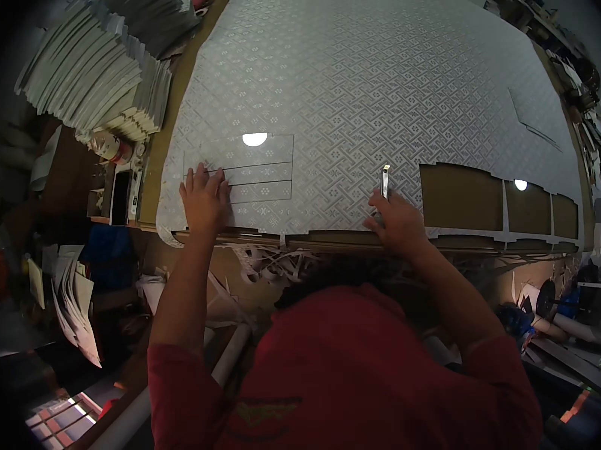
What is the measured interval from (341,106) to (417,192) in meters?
0.259

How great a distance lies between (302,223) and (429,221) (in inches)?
10.68

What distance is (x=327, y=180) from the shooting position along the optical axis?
46.6 cm

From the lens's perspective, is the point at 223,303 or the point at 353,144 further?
the point at 223,303

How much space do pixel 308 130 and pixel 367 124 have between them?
13.3cm

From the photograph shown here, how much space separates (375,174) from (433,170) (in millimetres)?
141

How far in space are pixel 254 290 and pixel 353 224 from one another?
1033mm

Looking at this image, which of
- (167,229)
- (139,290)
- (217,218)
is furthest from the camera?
(139,290)

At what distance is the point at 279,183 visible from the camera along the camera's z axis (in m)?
0.477

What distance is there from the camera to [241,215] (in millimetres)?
475

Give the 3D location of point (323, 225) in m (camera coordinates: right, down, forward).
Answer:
(0.045, 0.000, 0.461)

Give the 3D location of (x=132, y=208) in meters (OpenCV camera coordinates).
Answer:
(-0.470, -0.041, 0.518)

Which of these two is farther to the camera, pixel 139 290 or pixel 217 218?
pixel 139 290

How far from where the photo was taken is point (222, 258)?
1.429 metres

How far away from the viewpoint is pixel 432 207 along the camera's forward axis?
43.9cm

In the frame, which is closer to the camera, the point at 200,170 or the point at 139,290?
the point at 200,170

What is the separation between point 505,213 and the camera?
1.367 ft

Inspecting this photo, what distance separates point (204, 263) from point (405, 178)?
0.437 metres

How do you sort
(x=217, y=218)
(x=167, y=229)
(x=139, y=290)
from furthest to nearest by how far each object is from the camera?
(x=139, y=290), (x=167, y=229), (x=217, y=218)

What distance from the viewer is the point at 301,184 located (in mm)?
472

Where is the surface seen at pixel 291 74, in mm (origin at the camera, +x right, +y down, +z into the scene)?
(-28, -378, 489)

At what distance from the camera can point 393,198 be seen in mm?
394

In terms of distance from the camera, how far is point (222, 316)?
1.380 m
